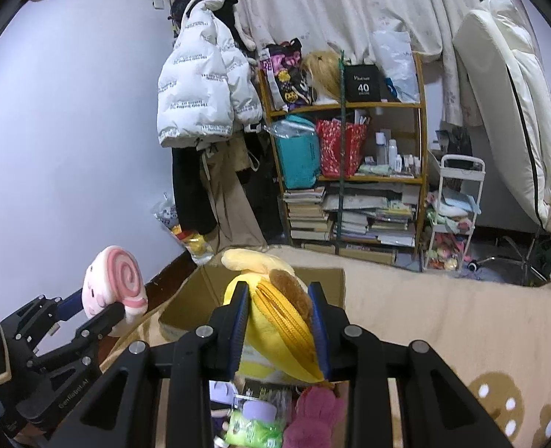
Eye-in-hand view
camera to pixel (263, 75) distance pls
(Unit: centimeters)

85.6 centimeters

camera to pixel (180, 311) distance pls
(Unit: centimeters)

31.8 centimeters

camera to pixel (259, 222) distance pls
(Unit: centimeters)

121.2 centimeters

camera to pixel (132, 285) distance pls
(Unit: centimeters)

17.1 centimeters

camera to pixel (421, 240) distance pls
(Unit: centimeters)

98.2 centimeters

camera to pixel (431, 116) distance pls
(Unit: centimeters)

85.3 centimeters

